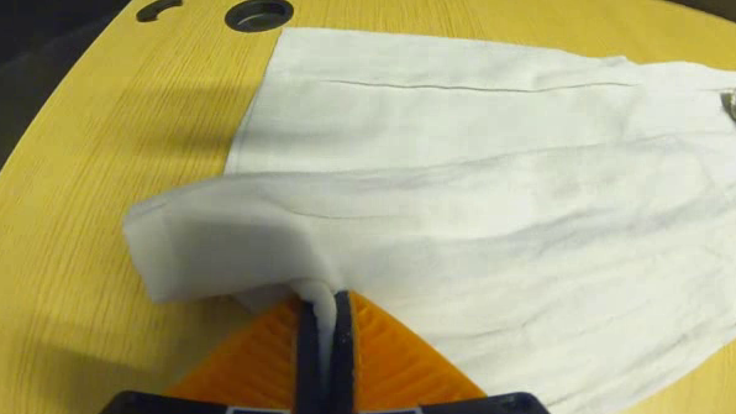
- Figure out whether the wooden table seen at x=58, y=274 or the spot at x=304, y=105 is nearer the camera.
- The wooden table seen at x=58, y=274.
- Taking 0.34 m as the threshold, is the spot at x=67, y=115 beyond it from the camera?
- No.
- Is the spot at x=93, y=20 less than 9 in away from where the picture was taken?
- No.
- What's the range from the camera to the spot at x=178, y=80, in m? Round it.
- 0.22 m.
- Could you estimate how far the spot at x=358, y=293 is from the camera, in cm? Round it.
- 15 cm.
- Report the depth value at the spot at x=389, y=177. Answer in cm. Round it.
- 18 cm.
